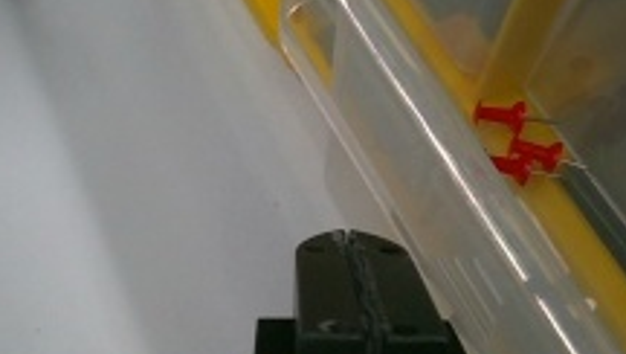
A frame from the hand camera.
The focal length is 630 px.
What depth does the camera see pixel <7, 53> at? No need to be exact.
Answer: 0.35 meters.
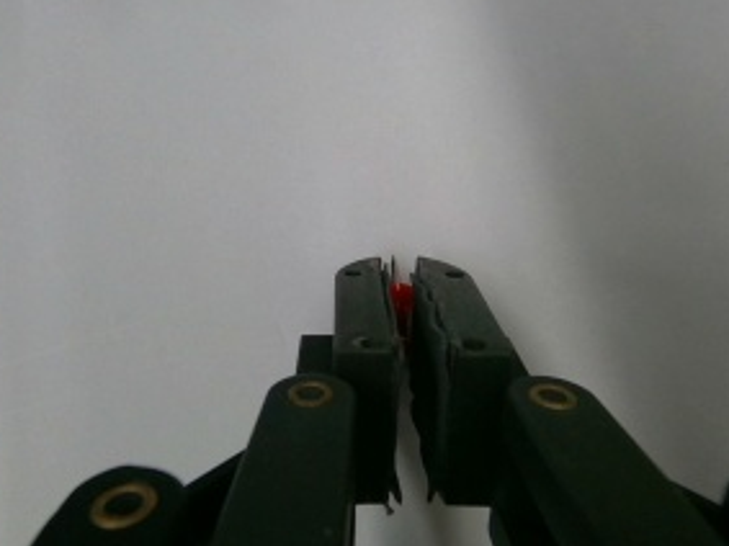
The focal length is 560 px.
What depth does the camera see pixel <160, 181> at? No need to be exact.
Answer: 0.13 meters.
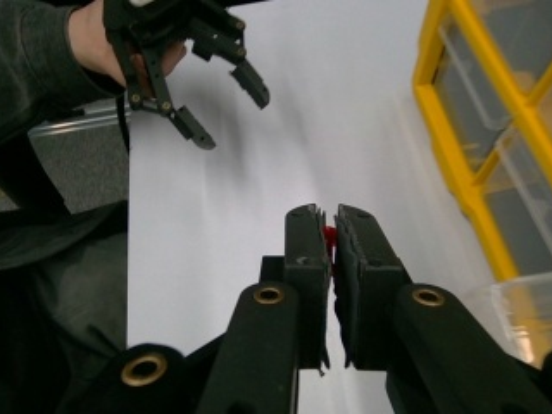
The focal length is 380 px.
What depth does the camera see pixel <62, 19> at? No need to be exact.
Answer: 0.32 meters.
